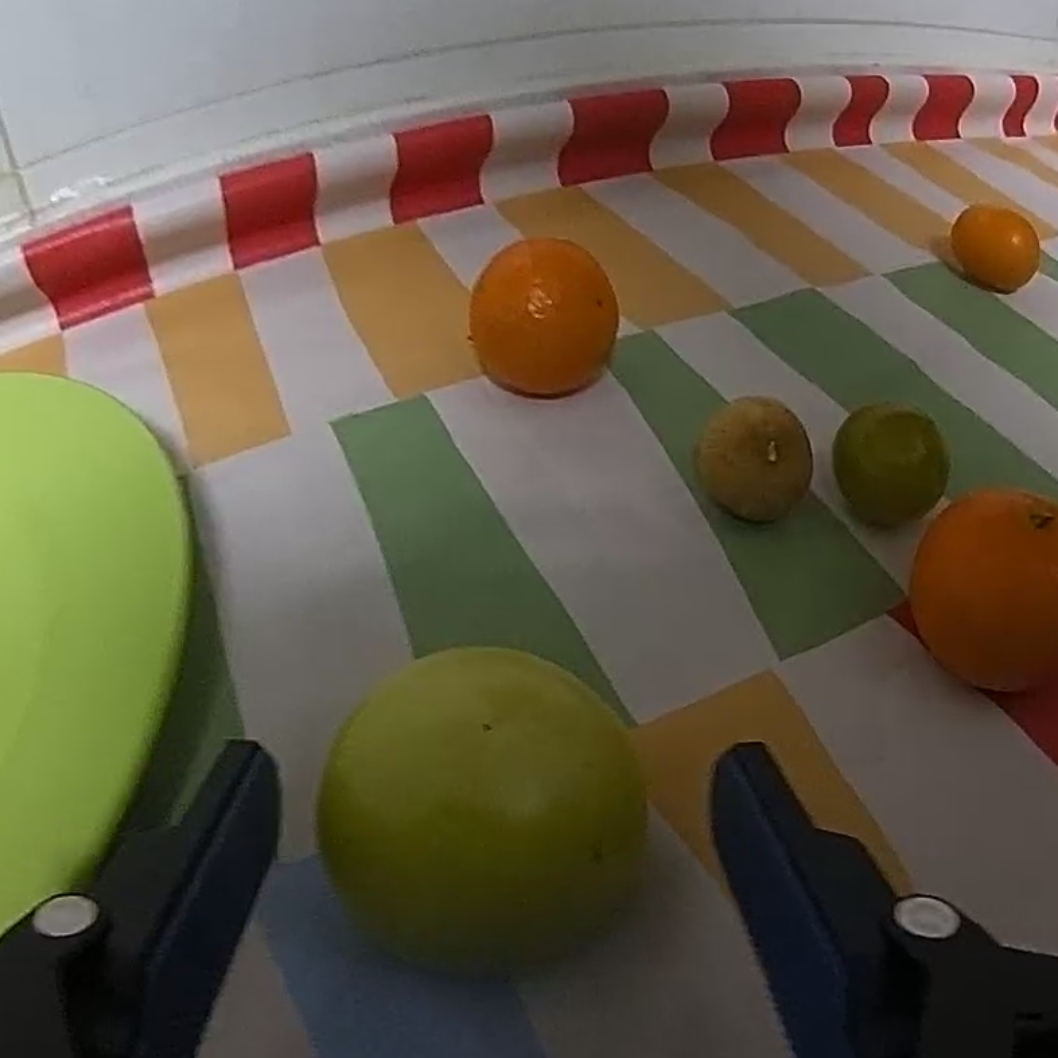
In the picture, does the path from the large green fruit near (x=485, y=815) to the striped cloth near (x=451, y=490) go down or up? up
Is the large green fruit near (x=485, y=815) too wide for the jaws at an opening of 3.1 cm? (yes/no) yes
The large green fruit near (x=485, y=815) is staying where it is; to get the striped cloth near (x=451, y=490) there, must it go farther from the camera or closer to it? closer
